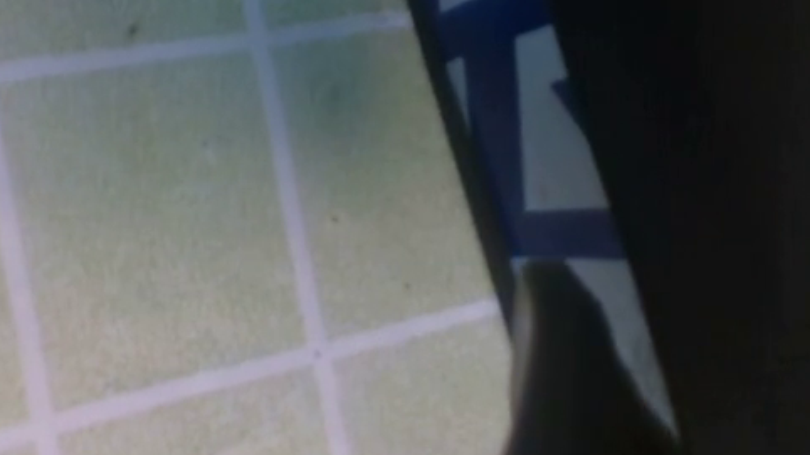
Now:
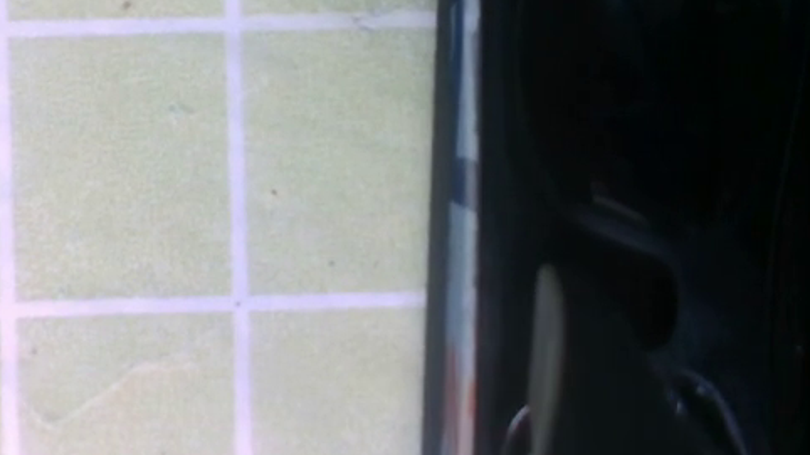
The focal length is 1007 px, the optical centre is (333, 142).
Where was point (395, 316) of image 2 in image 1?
[477, 329]
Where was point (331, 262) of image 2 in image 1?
[405, 286]
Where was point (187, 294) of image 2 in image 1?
[258, 356]
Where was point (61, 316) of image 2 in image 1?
[113, 418]
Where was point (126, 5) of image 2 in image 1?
[133, 30]
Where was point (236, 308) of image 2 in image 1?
[316, 359]
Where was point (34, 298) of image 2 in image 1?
[75, 403]
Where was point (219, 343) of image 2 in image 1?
[303, 405]
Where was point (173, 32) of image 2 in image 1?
[194, 55]
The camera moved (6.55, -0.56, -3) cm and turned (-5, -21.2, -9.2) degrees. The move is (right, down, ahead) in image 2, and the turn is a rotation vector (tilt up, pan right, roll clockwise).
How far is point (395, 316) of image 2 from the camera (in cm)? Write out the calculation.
In image 1: (477, 329)
Lens distortion: small
Without the rotation = (477, 329) rotated by (5, 21.2, 9.2) degrees = (861, 312)
Disparity in x = 861 - 395 = 466 px
Pixels from centre = 861 - 333 = 528 px
Depth = (focal length × move right - pixels from centre × move ahead) / disparity = (1007 × 6.55 - 528 × (-3)) / 466 = (6595.85 - (-1584)) / 466 = 8179.85 / 466 = 17.6 cm
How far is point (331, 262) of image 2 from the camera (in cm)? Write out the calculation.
In image 1: (405, 286)
Lens distortion: small
Without the rotation = (405, 286) rotated by (5, 21.2, 9.2) degrees = (784, 249)
Disparity in x = 784 - 331 = 453 px
Pixels from centre = 784 - 333 = 451 px
Depth = (focal length × move right - pixels from centre × move ahead) / disparity = (1007 × 6.55 - 451 × (-3)) / 453 = (6595.85 - (-1353)) / 453 = 7948.85 / 453 = 17.5 cm
